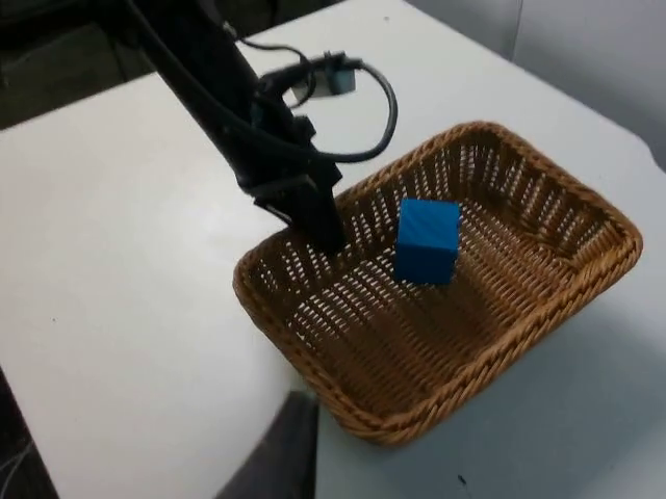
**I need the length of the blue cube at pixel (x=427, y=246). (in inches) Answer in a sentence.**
Measured along its longest side, the blue cube at pixel (x=427, y=246) is about 3.0in.

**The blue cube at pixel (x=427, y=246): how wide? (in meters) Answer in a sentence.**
A gripper closing on the blue cube at pixel (x=427, y=246) needs an opening of about 0.053m.

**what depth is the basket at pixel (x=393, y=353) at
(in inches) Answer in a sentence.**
The basket at pixel (x=393, y=353) is at a depth of 21.7in.

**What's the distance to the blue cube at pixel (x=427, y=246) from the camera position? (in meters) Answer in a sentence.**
The estimated depth of the blue cube at pixel (x=427, y=246) from the camera is 0.556m.

